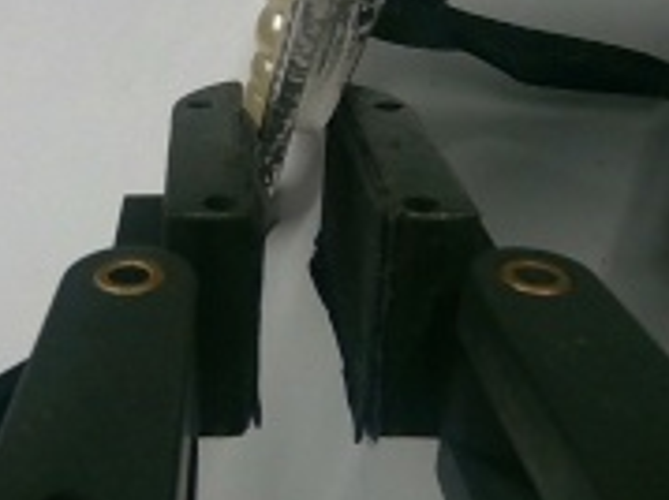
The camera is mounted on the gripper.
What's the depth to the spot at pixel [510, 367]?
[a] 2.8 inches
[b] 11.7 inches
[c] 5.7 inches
[a]
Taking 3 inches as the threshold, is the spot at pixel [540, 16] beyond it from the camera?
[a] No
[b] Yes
[b]
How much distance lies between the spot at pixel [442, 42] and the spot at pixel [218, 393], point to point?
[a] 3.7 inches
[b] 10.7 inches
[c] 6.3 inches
[a]
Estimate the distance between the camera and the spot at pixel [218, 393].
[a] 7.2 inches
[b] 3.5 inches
[b]
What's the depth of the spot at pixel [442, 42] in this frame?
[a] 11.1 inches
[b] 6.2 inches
[b]
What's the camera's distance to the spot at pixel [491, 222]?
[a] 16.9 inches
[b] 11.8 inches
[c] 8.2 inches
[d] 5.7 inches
[d]
